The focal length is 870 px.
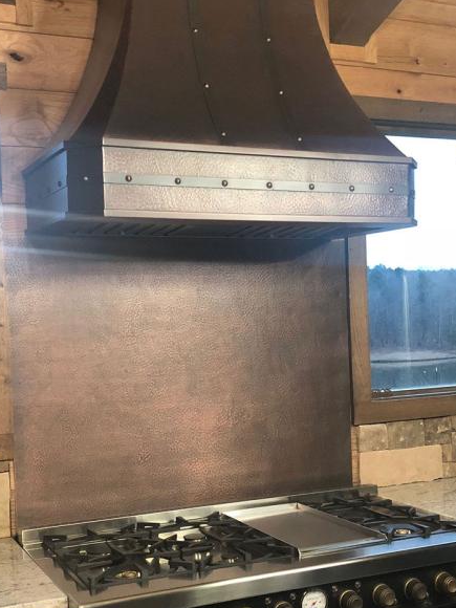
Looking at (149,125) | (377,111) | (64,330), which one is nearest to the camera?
(149,125)

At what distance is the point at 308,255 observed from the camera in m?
2.87

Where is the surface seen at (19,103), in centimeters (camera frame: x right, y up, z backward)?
(-59, 57, -249)

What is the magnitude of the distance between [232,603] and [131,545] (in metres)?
0.40

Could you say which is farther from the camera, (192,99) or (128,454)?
(128,454)

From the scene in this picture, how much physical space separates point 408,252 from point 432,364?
422mm

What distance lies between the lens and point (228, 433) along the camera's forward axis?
2719 millimetres

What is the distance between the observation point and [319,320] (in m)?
2.88

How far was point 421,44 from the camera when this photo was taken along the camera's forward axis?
3120 millimetres

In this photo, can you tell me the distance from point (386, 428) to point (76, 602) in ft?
4.76

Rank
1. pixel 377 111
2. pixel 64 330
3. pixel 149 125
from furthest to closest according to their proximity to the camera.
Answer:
1. pixel 377 111
2. pixel 64 330
3. pixel 149 125

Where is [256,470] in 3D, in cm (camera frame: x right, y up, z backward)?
(9, -53, -276)

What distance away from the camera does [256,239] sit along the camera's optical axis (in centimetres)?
275

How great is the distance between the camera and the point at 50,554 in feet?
7.42

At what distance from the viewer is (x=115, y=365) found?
258 centimetres

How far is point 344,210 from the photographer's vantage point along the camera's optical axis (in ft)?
7.32

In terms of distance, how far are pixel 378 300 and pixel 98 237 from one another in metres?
1.07

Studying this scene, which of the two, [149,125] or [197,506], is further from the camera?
[197,506]

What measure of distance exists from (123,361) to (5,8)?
1049 millimetres

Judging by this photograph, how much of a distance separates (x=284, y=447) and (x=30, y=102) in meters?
1.31

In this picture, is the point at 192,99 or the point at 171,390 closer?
the point at 192,99

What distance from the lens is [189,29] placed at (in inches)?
89.3

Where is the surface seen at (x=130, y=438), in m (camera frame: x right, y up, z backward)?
(-0.29, -0.41, -2.58)
